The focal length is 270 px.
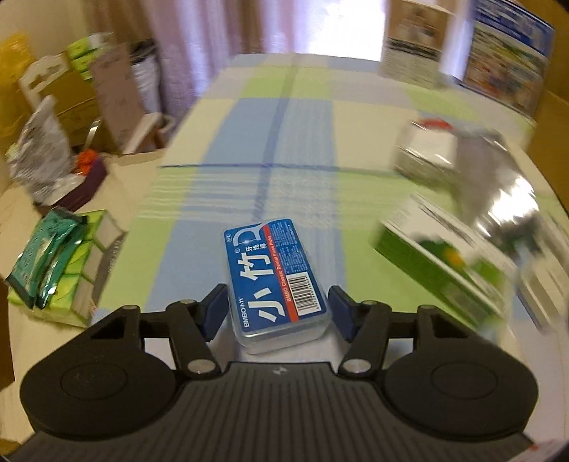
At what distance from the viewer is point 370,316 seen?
88mm

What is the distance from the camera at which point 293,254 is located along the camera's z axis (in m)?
0.15

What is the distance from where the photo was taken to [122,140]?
34.46 inches

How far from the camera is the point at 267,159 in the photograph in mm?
280

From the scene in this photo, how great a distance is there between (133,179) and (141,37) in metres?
1.05

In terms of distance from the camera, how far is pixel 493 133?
0.23 metres

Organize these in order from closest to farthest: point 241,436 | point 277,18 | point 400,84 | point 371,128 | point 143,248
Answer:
point 241,436 < point 143,248 < point 371,128 < point 400,84 < point 277,18

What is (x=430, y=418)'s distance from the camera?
38 mm

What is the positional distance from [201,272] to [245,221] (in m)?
0.06

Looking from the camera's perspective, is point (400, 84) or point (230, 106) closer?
point (230, 106)

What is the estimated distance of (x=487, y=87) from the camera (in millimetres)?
429

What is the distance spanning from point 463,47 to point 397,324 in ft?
2.27

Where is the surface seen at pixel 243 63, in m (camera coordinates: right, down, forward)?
(-0.081, -0.361, 0.502)

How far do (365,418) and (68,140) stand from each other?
1.11m

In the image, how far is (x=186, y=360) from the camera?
6.3 centimetres

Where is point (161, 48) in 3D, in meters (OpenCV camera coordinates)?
(-0.652, -0.982, 1.117)

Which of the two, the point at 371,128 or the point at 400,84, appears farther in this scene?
the point at 400,84

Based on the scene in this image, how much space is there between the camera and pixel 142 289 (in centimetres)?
18.5

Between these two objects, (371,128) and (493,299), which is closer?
(493,299)

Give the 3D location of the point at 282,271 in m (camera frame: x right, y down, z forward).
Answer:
(0.001, 0.024, 0.145)

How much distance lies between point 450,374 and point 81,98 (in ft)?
3.50

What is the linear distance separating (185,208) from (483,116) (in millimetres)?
539

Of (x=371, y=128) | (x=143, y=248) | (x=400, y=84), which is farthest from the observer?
(x=400, y=84)
